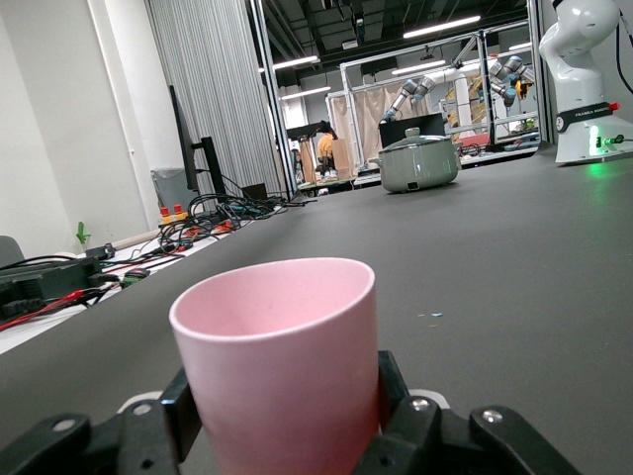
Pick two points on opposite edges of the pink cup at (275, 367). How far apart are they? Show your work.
Actual span ~ 5.9 cm
Edges: (186, 370), (377, 365)
Span in pixels = sqrt((377 - 186)**2 + (370 - 365)**2) = 191 px
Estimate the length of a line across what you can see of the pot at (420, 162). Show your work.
Actual span ~ 23.4 cm
Edges: (379, 166), (454, 151)
Span in pixels = sqrt((454 - 379)**2 + (166 - 151)**2) = 76 px
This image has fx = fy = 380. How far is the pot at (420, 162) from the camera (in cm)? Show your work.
Distance from the camera = focal length * actual span / span in pixels = 380 * 23.4 / 76 = 117.0 cm
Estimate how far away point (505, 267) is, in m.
0.352
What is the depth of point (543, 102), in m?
1.643
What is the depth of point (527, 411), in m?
0.165
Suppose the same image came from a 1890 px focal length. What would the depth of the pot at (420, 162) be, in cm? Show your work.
Distance from the camera = focal length * actual span / span in pixels = 1890 * 23.4 / 76 = 581.9 cm
